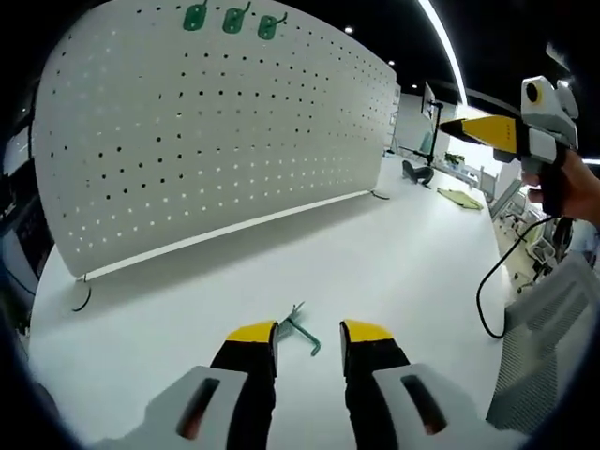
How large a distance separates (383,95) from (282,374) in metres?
0.562

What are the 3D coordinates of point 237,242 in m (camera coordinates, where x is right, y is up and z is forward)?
(-0.097, -0.018, 0.274)

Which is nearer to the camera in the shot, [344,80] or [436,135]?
[344,80]

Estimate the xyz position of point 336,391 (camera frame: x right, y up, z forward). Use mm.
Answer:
(25, -129, 118)

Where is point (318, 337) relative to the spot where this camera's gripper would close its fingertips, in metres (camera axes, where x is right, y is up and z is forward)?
(0.015, -0.049, 0.040)

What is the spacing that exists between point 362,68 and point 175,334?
1.705ft

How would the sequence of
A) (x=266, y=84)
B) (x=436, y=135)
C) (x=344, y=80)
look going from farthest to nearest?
(x=436, y=135), (x=344, y=80), (x=266, y=84)

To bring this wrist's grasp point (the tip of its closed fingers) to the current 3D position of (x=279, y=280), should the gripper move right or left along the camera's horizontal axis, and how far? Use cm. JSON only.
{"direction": "left", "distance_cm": 2.6}

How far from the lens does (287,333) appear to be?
0.165 meters

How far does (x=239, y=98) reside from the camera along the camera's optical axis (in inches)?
7.97

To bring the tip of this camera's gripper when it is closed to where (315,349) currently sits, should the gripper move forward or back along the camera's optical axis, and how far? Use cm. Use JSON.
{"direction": "forward", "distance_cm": 2.8}

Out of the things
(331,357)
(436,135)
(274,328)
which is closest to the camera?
(274,328)

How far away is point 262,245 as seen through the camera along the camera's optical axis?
0.276 meters

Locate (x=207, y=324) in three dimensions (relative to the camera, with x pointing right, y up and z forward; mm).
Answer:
(-92, -90, 157)

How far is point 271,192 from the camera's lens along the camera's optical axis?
316 millimetres

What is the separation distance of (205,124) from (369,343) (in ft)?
0.858

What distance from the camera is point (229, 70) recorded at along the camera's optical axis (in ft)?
0.560

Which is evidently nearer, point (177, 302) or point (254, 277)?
point (177, 302)

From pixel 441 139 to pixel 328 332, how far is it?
5.813 meters

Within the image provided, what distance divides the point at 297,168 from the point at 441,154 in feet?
13.578

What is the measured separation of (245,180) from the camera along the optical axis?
272 millimetres

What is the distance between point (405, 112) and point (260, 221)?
5910mm

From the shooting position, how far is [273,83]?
8.59 inches

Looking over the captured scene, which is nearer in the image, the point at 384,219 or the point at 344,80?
the point at 344,80

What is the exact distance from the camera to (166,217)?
8.32 inches

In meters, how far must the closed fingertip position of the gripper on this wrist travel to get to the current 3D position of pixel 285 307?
0.075

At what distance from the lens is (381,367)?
2.36 inches
